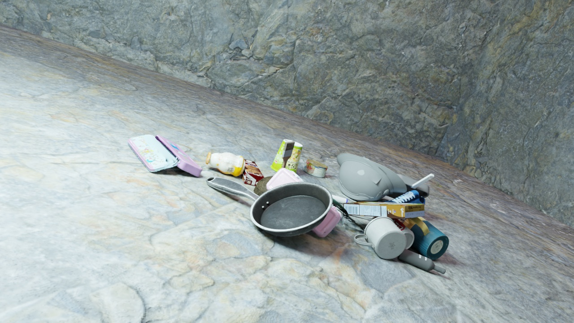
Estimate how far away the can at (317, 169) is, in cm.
155.2
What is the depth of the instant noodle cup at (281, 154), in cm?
142.7
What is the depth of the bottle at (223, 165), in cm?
118.4
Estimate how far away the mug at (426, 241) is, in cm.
110.2
